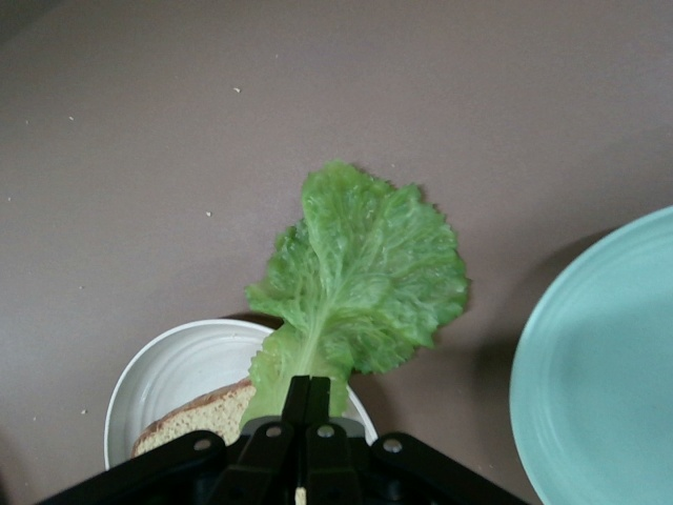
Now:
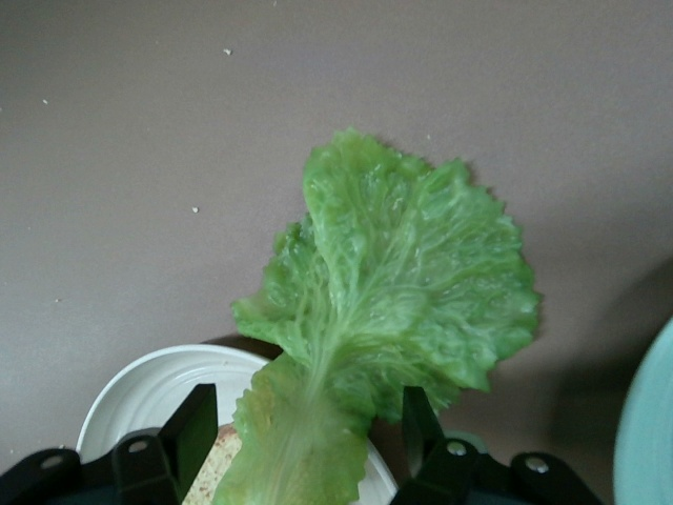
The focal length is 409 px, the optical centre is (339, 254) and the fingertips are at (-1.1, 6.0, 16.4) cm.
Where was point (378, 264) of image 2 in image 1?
[355, 258]
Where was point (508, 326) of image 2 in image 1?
[446, 302]
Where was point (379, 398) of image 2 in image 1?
[355, 355]
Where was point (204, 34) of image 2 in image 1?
[217, 74]
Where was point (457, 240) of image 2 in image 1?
[412, 241]
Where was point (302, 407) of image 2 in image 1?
[302, 361]
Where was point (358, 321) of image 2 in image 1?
[341, 298]
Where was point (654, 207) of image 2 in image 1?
[542, 221]
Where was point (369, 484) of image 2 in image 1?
[350, 416]
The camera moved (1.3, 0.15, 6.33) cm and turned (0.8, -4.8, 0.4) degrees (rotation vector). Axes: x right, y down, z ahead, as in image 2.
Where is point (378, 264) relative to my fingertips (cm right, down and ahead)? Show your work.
Match in image 1: (355, 258)
Lens distortion: small
Without the rotation = (355, 258) rotated by (-0.8, 4.8, -0.4) degrees = (390, 264)
Disparity in x = 390 - 378 = 12 px
Pixels from centre = 390 - 339 = 51 px
Depth = (focal length * move right - pixels from centre * move ahead) / disparity = (409 * 1.3 - 51 * 6.33) / 12 = (531.7 - 322.83) / 12 = 208.87 / 12 = 17.4 cm
Right of the camera = (x - centre x) * depth / focal length = (378 - 339) * 17.4 / 409 = 1.7 cm
Down from the camera = (y - centre y) * depth / focal length = (264 - 254) * 17.4 / 409 = 0.4 cm
From the fingertips = (right, down, depth) - fingertips = (1.7, 0.4, 17.4) - (-1.1, 6.0, 16.4) = (2.8, -5.6, 1.0) cm
If I closed now, would that point be between the fingertips? no
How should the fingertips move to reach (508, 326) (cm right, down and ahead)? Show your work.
Match in image 1: (446, 302)
Lens distortion: small
Without the rotation = (446, 302) rotated by (-0.8, 4.8, -0.4) degrees = (484, 308)
Disparity in x = 484 - 508 = -24 px
Pixels from centre = 484 - 339 = 145 px
Depth = (focal length * move right - pixels from centre * move ahead) / disparity = (409 * 1.3 - 145 * 6.33) / (-24) = (531.7 - 917.85) / (-24) = -386.15 / (-24) = 16.1 cm
Right of the camera = (x - centre x) * depth / focal length = (508 - 339) * 16.1 / 409 = 6.7 cm
Down from the camera = (y - centre y) * depth / focal length = (326 - 254) * 16.1 / 409 = 2.8 cm
From the fingertips = (right, down, depth) - fingertips = (6.7, 2.8, 16.1) - (-1.1, 6.0, 16.4) = (7.8, -3.2, -0.3) cm
If I closed now, would that point be between the fingertips? no
